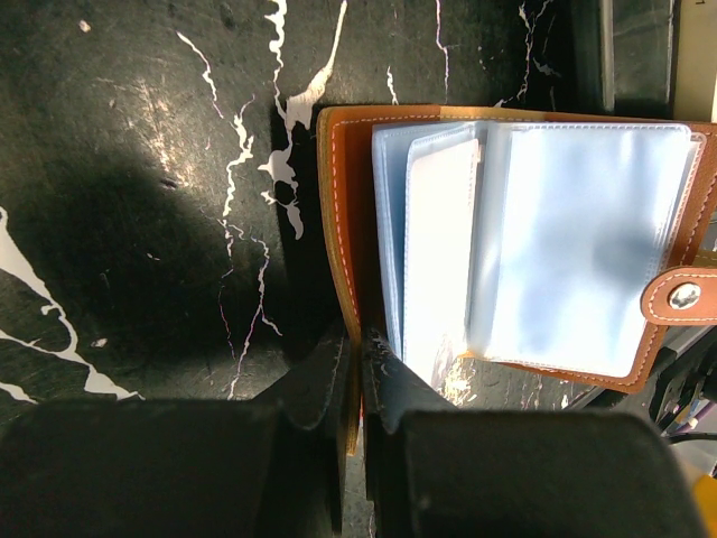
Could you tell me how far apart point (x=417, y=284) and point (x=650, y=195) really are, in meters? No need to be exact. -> Approximately 0.08 meters
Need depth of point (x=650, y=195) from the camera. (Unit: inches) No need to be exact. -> Approximately 5 inches
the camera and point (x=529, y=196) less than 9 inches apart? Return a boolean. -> True
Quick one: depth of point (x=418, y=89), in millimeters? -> Approximately 136 millimeters
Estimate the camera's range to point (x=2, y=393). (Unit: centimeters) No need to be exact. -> Approximately 10 centimeters
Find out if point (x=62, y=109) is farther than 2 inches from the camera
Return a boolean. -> True
